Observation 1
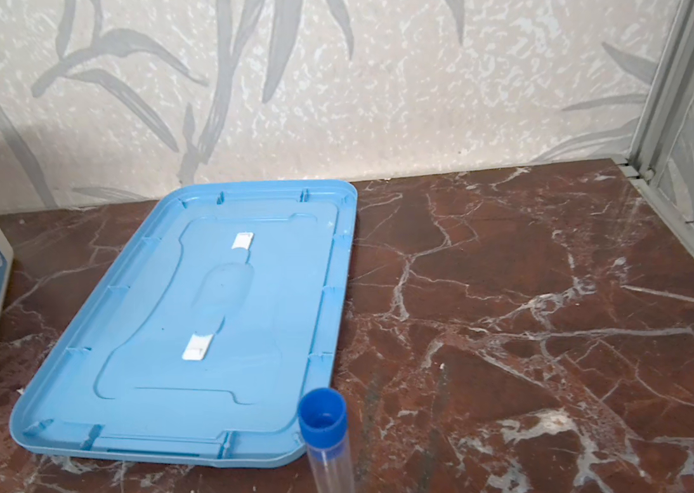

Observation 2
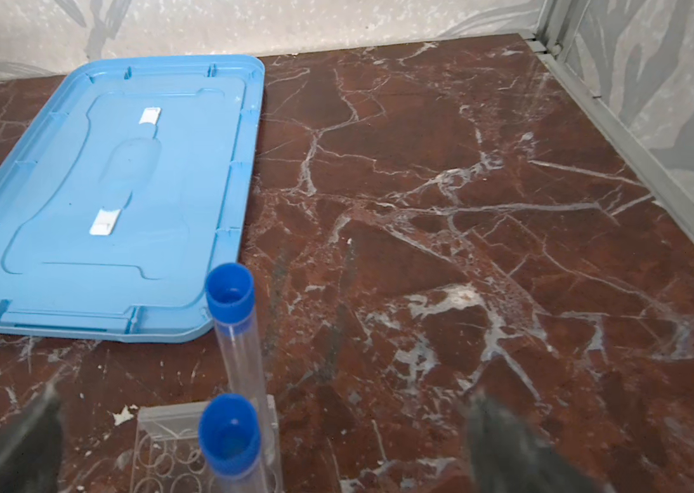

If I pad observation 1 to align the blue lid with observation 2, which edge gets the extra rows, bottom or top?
bottom
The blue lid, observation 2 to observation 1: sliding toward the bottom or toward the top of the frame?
toward the bottom
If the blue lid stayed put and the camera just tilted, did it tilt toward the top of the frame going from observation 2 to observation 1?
yes
